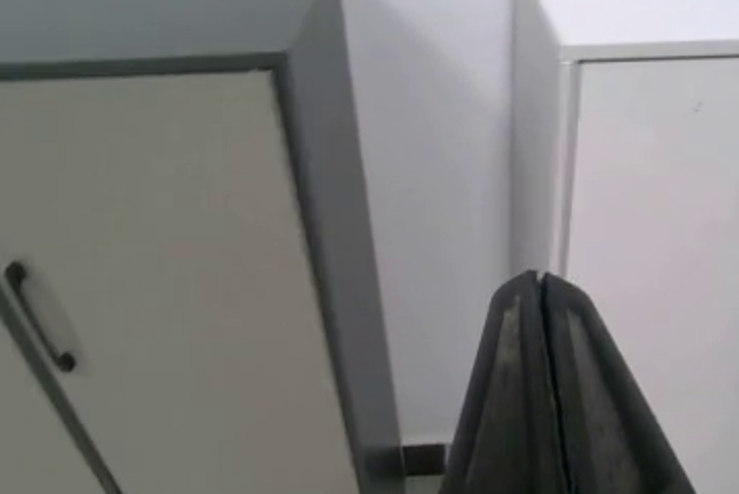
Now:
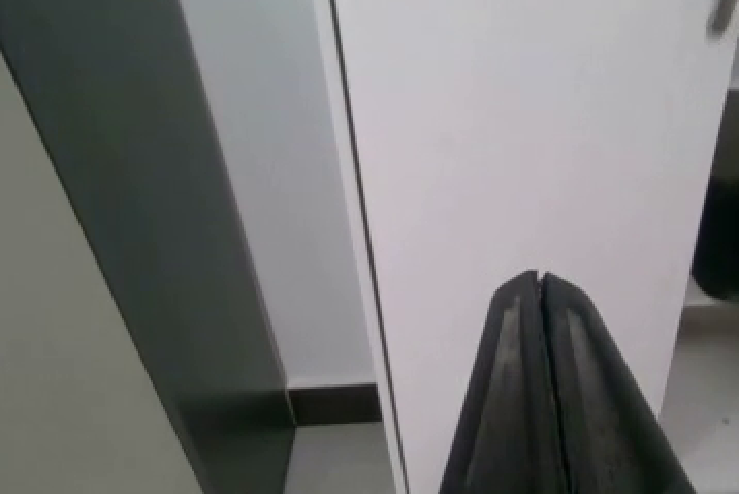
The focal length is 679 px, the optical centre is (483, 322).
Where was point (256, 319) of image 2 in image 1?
[390, 391]
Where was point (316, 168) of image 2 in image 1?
[455, 268]
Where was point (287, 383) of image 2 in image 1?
[403, 440]
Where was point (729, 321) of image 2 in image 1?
out of view
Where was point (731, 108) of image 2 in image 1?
out of view
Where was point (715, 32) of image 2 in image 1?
out of view
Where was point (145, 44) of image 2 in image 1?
[350, 192]
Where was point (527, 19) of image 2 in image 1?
[708, 223]
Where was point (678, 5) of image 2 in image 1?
out of view
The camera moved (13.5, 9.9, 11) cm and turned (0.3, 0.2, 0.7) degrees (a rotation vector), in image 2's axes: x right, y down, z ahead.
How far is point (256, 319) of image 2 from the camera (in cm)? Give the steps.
Match in image 1: (390, 391)
Lens distortion: small
Without the rotation = (390, 391) rotated by (-0.3, -0.2, -0.7) degrees = (388, 396)
Parallax in x = 388 - 256 = 132 px
Pixels from centre = 388 - 483 = -95 px
Depth = (focal length * move right - pixels from centre * move ahead) / parallax = (679 * 13.5 - (-95) * 11) / 132 = (9166.5 - (-1045)) / 132 = 10211.5 / 132 = 77.4 cm
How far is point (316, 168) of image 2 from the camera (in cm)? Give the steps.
Match in image 1: (455, 268)
Lens distortion: small
Without the rotation = (455, 268) rotated by (-0.3, -0.2, -0.7) degrees = (452, 272)
Parallax in x = 452 - 316 = 136 px
Pixels from centre = 452 - 483 = -31 px
Depth = (focal length * move right - pixels from centre * move ahead) / parallax = (679 * 13.5 - (-31) * 11) / 136 = (9166.5 - (-341)) / 136 = 9507.5 / 136 = 69.9 cm
